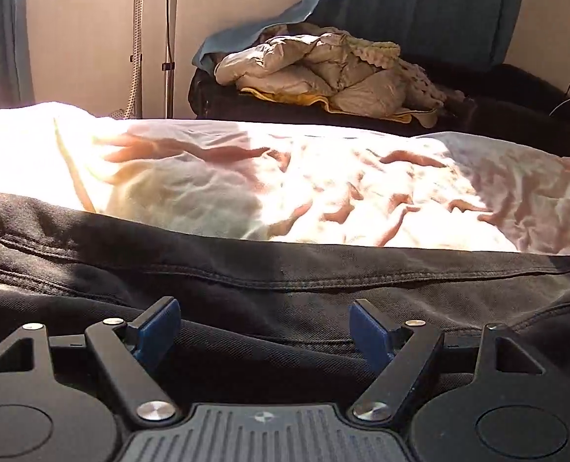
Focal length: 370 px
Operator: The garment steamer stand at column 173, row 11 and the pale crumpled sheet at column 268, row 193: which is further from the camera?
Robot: Probably the garment steamer stand.
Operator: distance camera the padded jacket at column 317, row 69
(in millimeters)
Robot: Maybe 1106 millimeters.
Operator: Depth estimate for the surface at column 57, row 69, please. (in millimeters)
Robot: Maybe 1294 millimeters.
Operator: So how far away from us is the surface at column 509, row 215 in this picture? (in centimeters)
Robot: About 48.7 centimeters.
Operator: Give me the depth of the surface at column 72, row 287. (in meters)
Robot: Looks like 0.215 meters.
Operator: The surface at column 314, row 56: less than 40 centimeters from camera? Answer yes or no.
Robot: no
